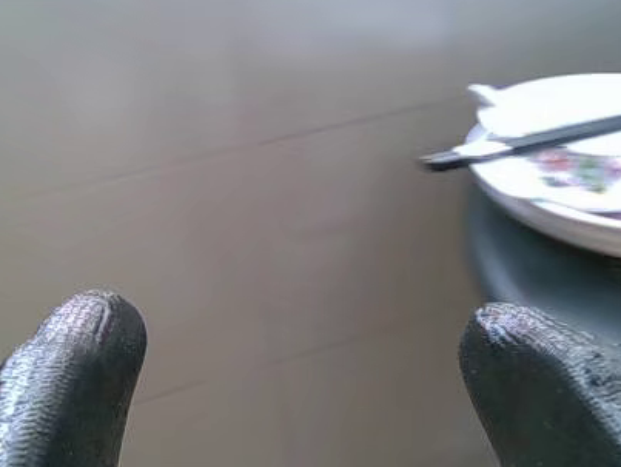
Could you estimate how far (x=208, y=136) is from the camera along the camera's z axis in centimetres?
51.9

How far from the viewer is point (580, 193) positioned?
1.231 ft

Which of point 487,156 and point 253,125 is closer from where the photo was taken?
point 487,156

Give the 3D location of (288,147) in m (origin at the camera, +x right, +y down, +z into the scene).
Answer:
(-0.020, -0.074, 0.547)

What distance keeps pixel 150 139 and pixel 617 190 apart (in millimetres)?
335

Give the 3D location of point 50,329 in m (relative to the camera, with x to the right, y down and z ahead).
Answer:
(-0.035, 0.013, 0.082)

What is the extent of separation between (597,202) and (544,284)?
0.216 ft

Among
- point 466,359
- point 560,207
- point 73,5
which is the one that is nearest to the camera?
point 466,359

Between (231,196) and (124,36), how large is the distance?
0.523ft

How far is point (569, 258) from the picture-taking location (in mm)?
363

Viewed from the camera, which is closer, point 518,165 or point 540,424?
point 540,424

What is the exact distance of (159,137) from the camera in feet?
1.653

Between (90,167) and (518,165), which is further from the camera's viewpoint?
(90,167)

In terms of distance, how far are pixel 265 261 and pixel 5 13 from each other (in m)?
0.297

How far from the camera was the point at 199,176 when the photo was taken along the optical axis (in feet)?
1.740

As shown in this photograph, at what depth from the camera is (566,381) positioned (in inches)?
2.98

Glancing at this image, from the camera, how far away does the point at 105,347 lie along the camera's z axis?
0.083 meters

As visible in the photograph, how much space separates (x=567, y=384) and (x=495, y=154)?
29.3 cm

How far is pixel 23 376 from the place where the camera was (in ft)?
0.229

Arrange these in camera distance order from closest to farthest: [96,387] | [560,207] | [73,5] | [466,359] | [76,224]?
[96,387] < [466,359] < [560,207] < [73,5] < [76,224]

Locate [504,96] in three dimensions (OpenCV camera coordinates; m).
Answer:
(0.131, -0.093, 0.440)

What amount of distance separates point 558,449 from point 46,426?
0.193 feet

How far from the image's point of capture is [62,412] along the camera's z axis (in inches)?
2.62
